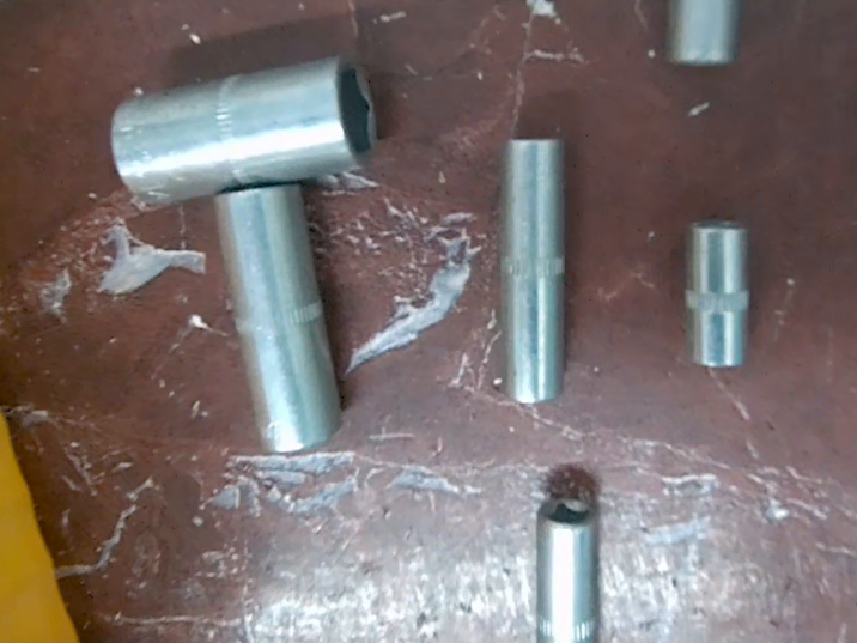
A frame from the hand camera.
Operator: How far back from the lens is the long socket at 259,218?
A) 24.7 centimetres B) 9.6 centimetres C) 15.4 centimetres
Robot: C)
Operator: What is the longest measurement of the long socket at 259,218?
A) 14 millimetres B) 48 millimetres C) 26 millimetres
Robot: B)
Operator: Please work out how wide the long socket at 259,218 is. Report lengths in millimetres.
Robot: 17 millimetres
